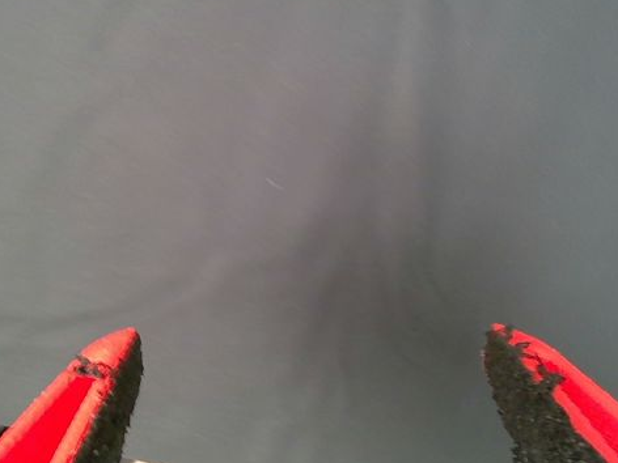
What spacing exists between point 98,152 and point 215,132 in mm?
52

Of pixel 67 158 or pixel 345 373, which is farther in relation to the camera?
pixel 345 373

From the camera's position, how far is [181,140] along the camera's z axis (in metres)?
0.218

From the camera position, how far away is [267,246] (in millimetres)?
233

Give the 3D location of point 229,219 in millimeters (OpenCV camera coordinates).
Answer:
(-36, -6, 228)

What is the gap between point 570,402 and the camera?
75 millimetres

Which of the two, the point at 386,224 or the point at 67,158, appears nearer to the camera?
the point at 67,158

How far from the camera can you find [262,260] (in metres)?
0.234

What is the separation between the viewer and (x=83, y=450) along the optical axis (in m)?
0.063

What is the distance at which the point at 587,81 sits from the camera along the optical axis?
23.4 centimetres

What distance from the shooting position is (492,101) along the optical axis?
23.0cm

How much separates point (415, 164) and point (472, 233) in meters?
0.044

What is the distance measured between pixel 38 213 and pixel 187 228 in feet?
0.219

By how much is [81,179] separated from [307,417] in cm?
15.7

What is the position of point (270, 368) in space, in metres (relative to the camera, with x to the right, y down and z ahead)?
(-0.019, 0.065, 0.243)

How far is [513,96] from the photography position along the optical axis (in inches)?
9.09

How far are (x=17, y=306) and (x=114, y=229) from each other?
0.194ft

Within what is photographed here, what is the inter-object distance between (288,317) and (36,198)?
127 millimetres

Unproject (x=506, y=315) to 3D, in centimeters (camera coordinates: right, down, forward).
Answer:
(9.5, 4.1, 25.2)

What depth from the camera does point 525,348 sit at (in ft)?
0.279

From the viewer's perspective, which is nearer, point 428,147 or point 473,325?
point 428,147
